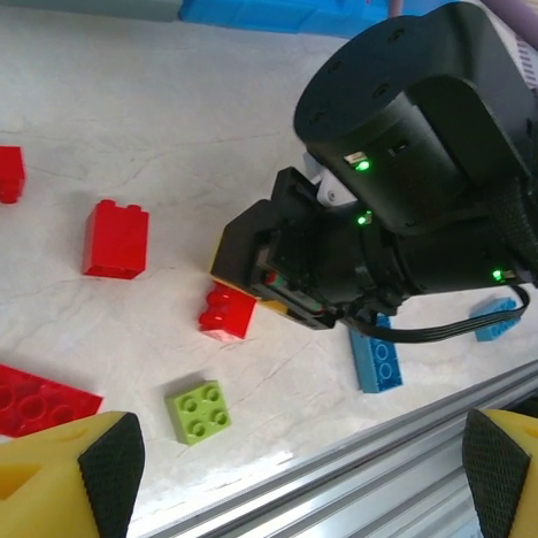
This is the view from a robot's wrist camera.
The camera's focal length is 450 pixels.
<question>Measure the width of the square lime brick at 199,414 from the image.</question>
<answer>3 centimetres</answer>
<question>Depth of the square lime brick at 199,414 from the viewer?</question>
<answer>29 centimetres</answer>
